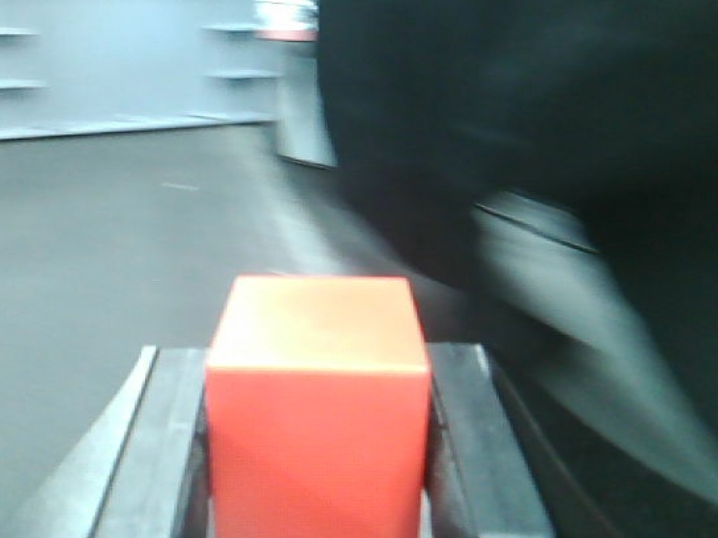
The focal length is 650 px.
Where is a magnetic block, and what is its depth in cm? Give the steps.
Pixel: (317, 368)
Edge pixels: (207, 412), (428, 412)
Apparent size = 428 − 207 = 221 px
Actual size ≈ 3.1 cm
Distance = focal length × actual size / apparent size = 650 × 3.1 / 221 = 9.1 cm
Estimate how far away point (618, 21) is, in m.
0.236
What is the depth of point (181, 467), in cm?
7.9
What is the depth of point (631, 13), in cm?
23.2
